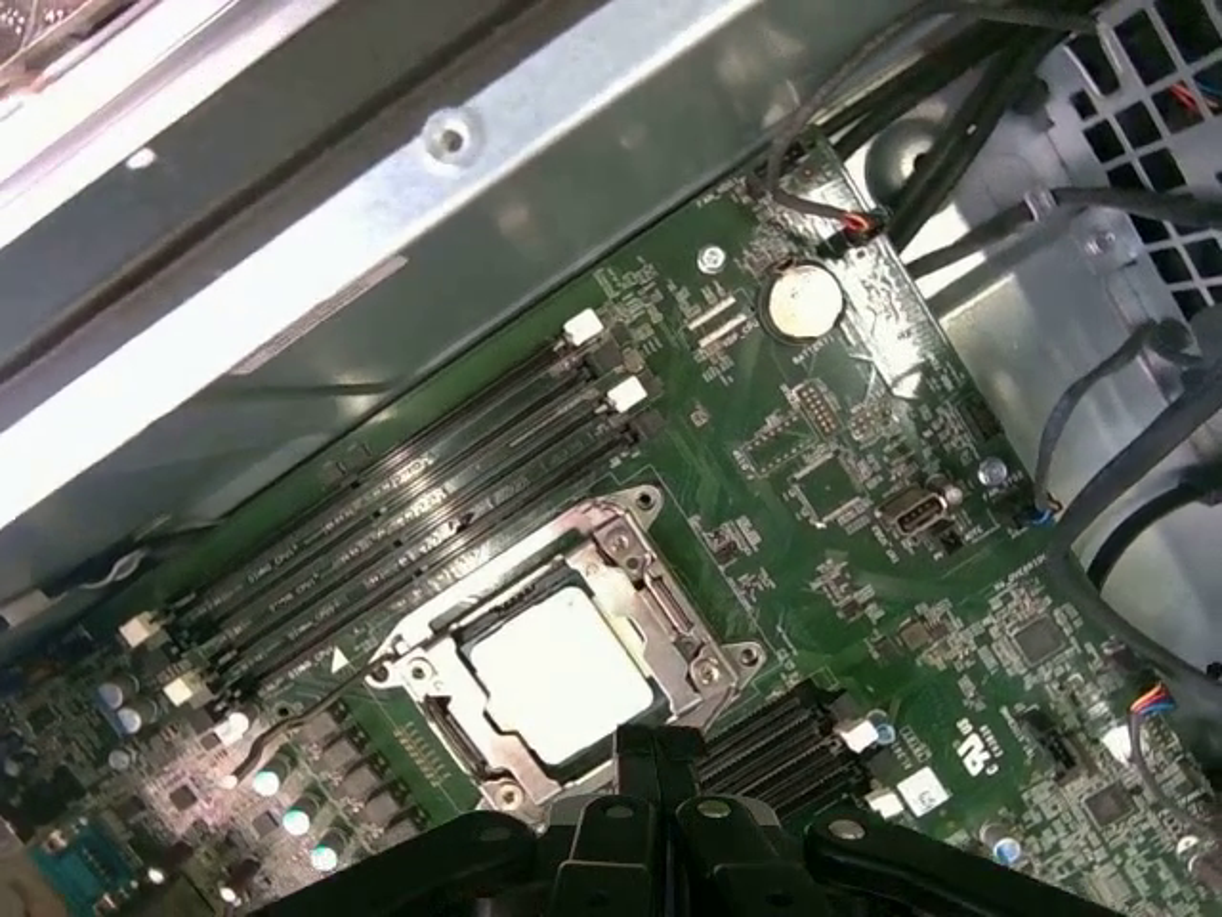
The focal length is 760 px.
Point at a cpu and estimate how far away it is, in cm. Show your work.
Pixel: (558, 669)
Endpoints: (516, 616), (597, 742)
Apparent size = √((597 - 516)² + (742 - 616)²) = 150 px
True size ≈ 4.5 cm
Distance from the camera = focal length · true size / apparent size = 760 · 4.5 / 150 = 22.8 cm
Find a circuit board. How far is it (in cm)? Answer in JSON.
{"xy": [841, 480], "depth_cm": 21.9}
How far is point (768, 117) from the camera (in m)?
0.173
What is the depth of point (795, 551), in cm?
22.2
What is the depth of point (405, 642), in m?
0.224
